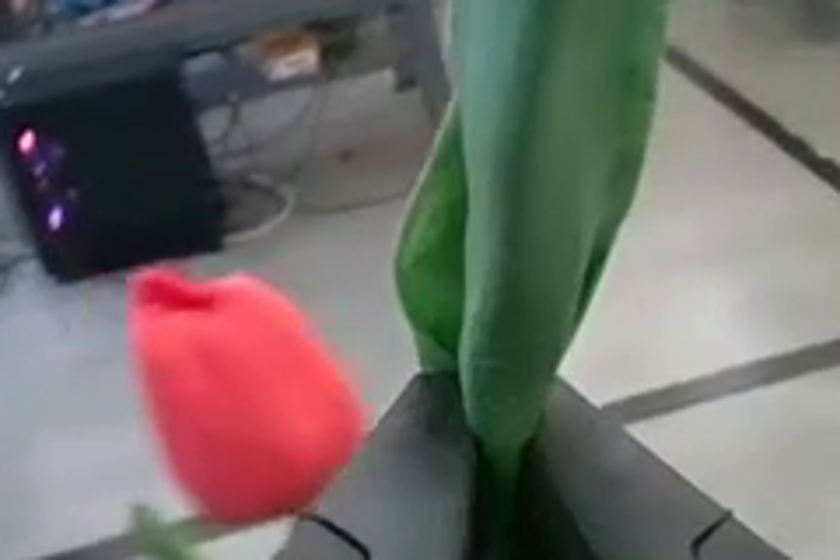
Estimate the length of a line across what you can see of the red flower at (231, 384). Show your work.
Real size ≈ 3.1 cm
Edge pixels: (157, 422), (319, 341)
Apparent size = √((319 - 157)² + (422 - 341)²) = 181 px
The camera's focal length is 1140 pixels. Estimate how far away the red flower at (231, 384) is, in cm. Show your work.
Depth = focal length × real size / apparent size = 1140 × 3.1 / 181 = 19.5 cm
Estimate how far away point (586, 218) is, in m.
0.090
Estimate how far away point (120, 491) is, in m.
2.094
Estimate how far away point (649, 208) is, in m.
2.692
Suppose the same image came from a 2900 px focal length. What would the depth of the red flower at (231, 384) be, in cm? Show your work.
Depth = focal length × real size / apparent size = 2900 × 3.1 / 181 = 49.7 cm
